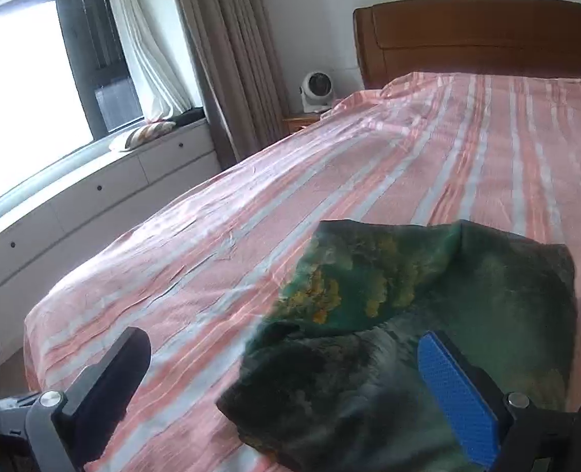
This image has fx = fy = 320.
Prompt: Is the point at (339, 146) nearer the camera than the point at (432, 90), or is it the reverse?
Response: the point at (339, 146)

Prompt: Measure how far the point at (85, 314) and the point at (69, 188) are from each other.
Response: 1.34 m

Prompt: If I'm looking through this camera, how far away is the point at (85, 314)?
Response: 0.49 m

